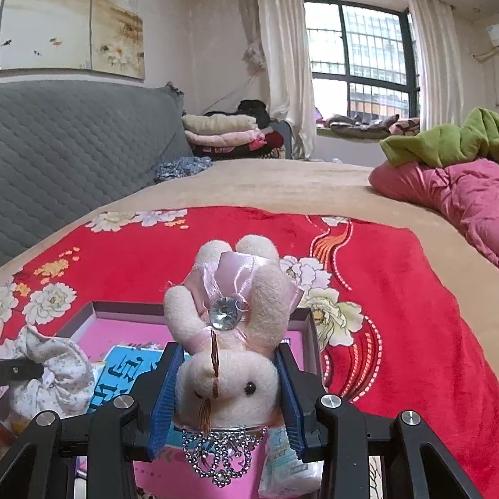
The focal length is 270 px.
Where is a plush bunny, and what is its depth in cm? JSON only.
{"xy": [228, 381], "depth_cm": 9.0}
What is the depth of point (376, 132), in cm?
218.4
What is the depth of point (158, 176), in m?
1.307
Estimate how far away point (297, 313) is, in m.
0.304
